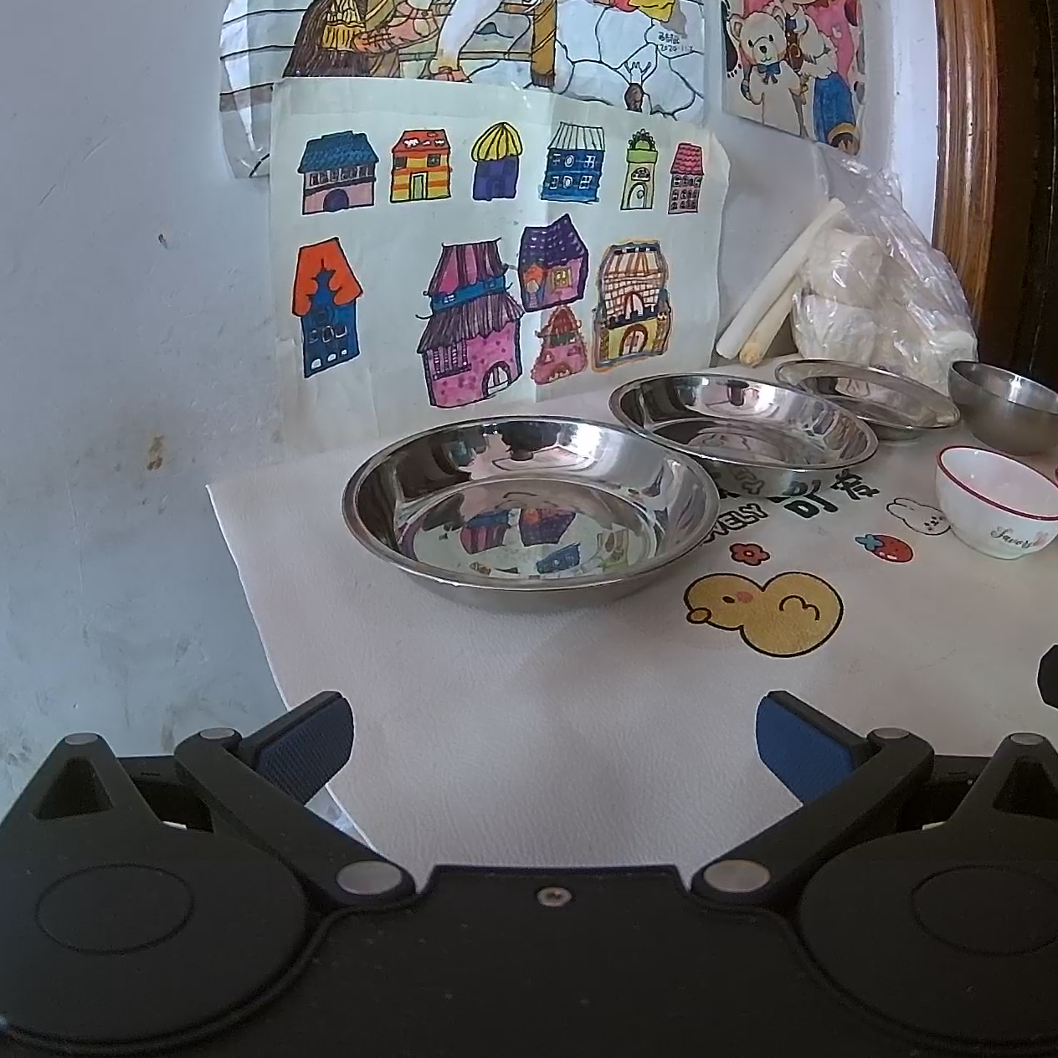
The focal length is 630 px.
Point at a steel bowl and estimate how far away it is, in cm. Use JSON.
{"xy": [507, 511], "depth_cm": 31.0}
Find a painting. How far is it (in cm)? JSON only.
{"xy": [814, 59], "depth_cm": 45.9}
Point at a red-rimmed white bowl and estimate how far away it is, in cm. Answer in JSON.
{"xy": [1000, 508], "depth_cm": 26.0}
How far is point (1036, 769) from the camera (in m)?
0.070
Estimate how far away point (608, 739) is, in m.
0.194
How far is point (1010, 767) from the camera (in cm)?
7.2
